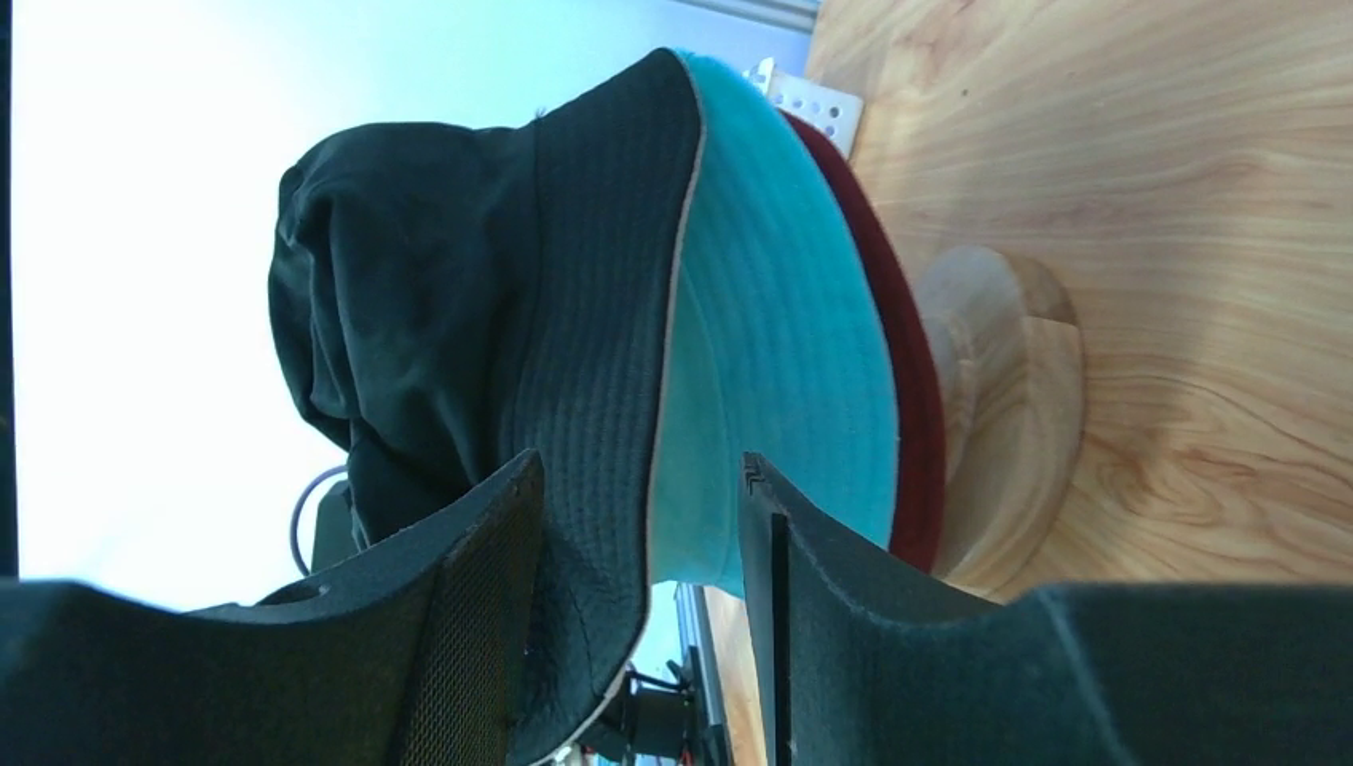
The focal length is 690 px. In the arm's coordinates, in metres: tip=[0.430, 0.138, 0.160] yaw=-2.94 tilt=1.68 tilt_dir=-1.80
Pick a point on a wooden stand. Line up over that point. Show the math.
Wooden stand: pixel (993, 304)
Spot straight below the gripper: (1247, 600)
Offset right in the picture ≈ 0.029 m (measured parallel to the ground, though from here the point appears left of the landing spot)
Offset up in the picture ≈ 0.123 m
Picture right, in the arm's axes = (cos(yaw), sin(yaw)) = (cos(-2.94), sin(-2.94)) = (-0.980, -0.200)
Picture up, in the arm's axes = (-sin(yaw), cos(yaw)) = (0.200, -0.980)
Move = offset right × picture right + offset up × picture up = 0.029 × (-0.980, -0.200) + 0.123 × (0.200, -0.980) = (-0.004, -0.126) m
Goal = tip + move = (0.430, 0.138) + (-0.004, -0.126) = (0.426, 0.012) m
Length of the move = √((-0.004)² + (-0.126)²) = 0.126 m
Lined up before moving (within 0.02 m)? 0.126 ≥ 0.02, so no
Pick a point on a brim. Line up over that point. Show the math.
Brim: pixel (918, 522)
Spot straight below the gripper: (1247, 600)
Offset right in the picture ≈ -0.027 m
Offset up in the picture ≈ 0.047 m
Picture right, in the arm's axes = (cos(yaw), sin(yaw)) = (cos(-2.94), sin(-2.94)) = (-0.980, -0.200)
Picture up, in the arm's axes = (-sin(yaw), cos(yaw)) = (0.200, -0.980)
Move = offset right × picture right + offset up × picture up = -0.027 × (-0.980, -0.200) + 0.047 × (0.200, -0.980) = (0.036, -0.041) m
Goal = tip + move = (0.430, 0.138) + (0.036, -0.041) = (0.466, 0.097) m
Length of the move = √(0.036² + (-0.041)²) = 0.055 m
Lined up before moving (within 0.02 m)? 0.055 ≥ 0.02, so no
